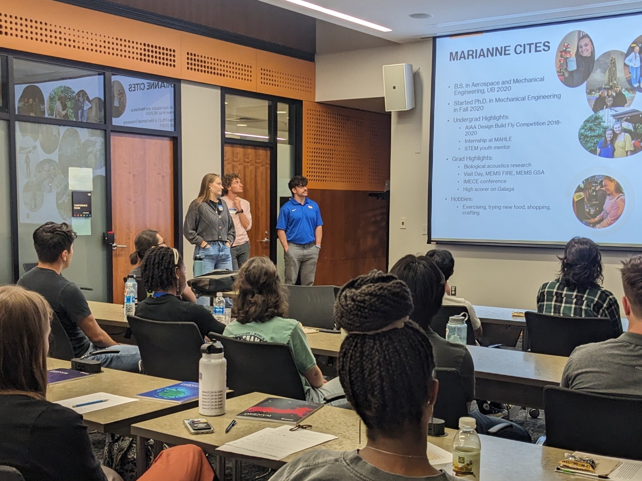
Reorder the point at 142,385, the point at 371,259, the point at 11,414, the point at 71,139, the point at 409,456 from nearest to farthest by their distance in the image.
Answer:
the point at 409,456
the point at 11,414
the point at 142,385
the point at 71,139
the point at 371,259

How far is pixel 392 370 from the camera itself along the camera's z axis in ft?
4.33

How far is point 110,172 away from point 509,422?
5.82m

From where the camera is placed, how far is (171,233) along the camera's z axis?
862 cm

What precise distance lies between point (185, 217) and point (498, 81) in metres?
3.57

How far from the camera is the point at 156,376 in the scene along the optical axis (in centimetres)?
354

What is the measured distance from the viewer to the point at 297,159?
32.8 ft

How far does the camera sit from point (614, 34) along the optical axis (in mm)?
7443

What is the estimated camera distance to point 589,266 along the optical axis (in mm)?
3915

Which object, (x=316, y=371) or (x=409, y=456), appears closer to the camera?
(x=409, y=456)

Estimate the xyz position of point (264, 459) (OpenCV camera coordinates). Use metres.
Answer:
(-0.15, 0.57, 2.00)

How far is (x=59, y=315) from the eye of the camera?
410 cm

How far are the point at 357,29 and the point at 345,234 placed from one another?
124 inches

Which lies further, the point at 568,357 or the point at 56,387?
the point at 568,357

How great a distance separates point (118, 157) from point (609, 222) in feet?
16.3

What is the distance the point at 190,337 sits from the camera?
3.45 meters

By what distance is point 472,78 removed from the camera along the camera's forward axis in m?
8.40

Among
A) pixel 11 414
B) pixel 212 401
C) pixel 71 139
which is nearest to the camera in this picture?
pixel 11 414

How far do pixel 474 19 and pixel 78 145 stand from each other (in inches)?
162

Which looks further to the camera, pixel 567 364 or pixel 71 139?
pixel 71 139

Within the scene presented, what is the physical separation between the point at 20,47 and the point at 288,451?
6.09 m

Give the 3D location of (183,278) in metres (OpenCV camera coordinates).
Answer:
(-0.74, 0.21, 4.20)

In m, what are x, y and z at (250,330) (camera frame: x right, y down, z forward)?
(-0.30, 0.39, 3.29)
